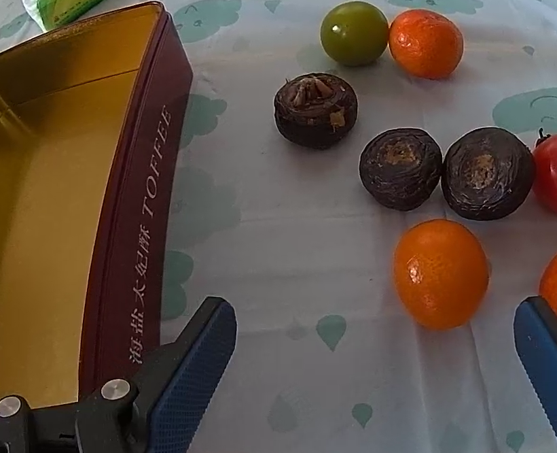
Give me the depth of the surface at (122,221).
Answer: It's about 0.150 metres away.
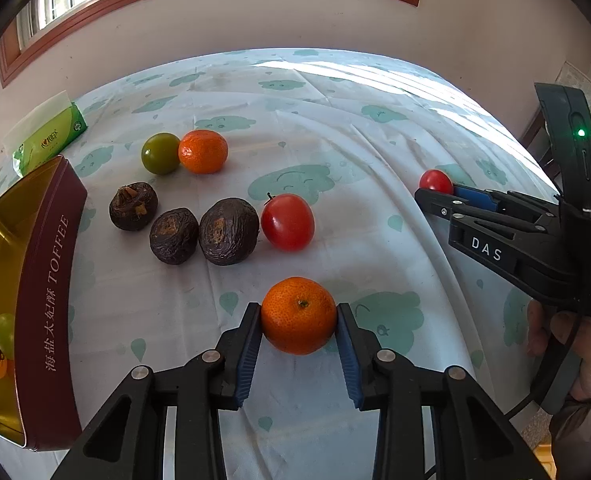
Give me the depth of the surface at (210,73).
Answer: It's about 0.333 metres away.
